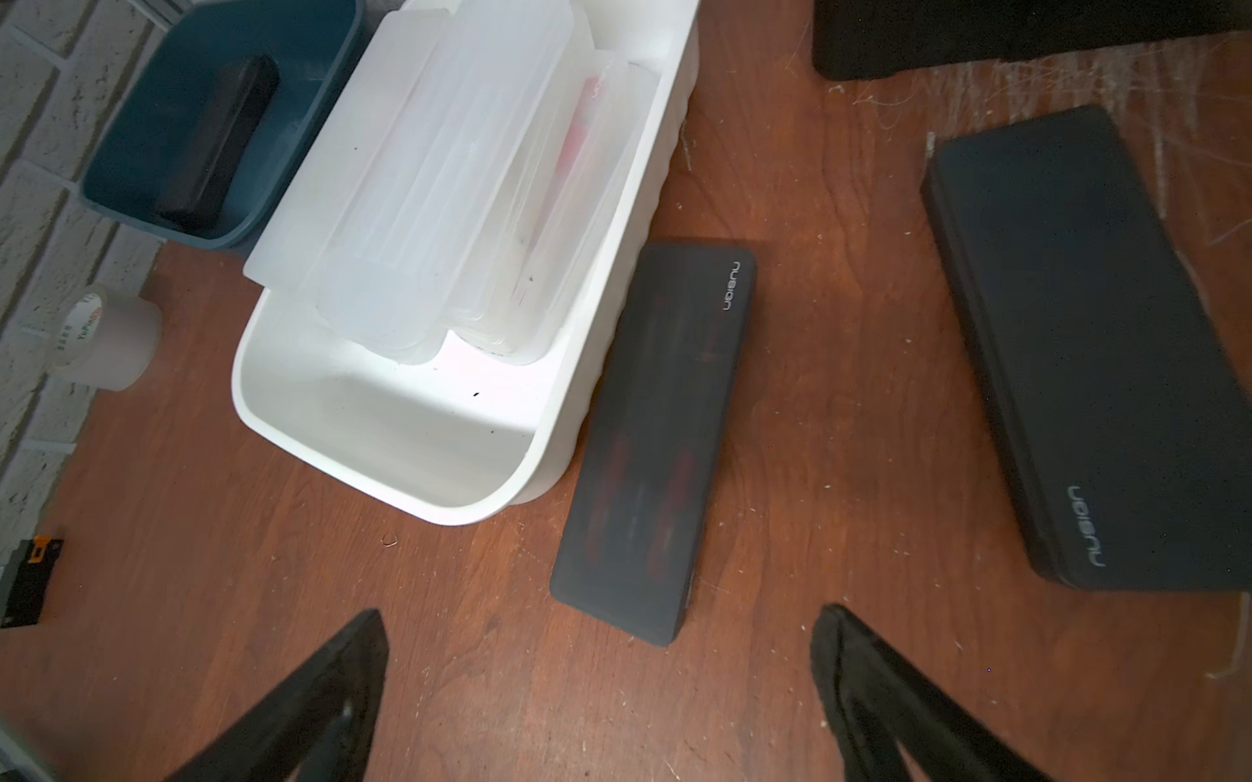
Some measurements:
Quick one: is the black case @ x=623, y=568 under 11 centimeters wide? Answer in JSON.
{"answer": true}
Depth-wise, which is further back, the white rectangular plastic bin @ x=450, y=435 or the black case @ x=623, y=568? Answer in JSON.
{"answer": "white rectangular plastic bin"}
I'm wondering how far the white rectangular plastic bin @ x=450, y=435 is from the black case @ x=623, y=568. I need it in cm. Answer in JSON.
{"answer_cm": 14.8}
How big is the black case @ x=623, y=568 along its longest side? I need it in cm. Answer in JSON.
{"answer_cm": 19.0}
